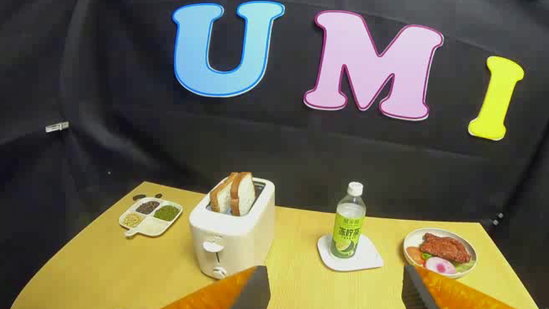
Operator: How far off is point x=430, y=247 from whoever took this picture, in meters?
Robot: Around 0.560 m
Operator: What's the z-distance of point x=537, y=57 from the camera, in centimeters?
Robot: Around 49.4 cm
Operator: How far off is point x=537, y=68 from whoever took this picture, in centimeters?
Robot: Around 50.8 cm
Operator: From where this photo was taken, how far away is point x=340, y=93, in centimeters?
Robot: Around 68.1 cm
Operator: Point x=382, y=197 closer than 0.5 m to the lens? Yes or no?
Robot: No
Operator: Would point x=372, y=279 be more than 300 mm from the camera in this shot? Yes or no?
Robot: Yes
